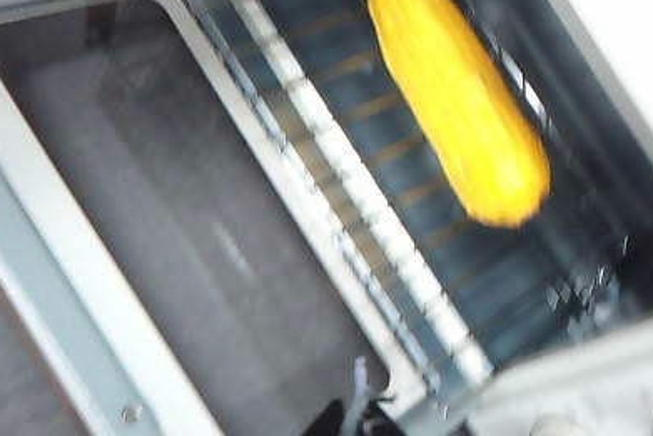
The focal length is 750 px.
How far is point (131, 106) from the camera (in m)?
0.384
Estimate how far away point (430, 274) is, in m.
0.365
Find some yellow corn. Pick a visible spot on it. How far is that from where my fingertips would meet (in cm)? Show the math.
Where the fingertips would meet: at (355, 418), depth ≈ 13.4 cm
Yellow corn: at (488, 149), depth ≈ 33.3 cm
Ahead = object depth − fingertip depth = 33.3 − 13.4 = 19.9 cm
Right of the fingertips ≈ 5.9 cm
Down from the fingertips ≈ -8.1 cm
Total distance = √(ahead² + right² + down²) = √(19.9² + 5.9² + (-8.1)²) = 22.3 cm
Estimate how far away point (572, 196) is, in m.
0.456
